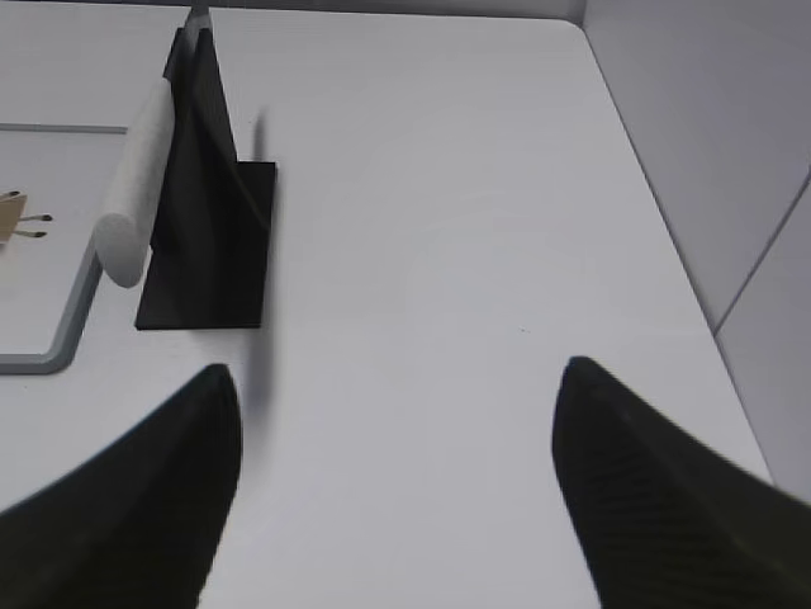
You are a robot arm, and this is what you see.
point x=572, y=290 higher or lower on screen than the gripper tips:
higher
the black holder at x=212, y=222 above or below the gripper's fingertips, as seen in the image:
above
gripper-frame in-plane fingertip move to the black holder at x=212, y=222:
left by 114 millimetres and down by 55 millimetres
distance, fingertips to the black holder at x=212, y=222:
303 millimetres
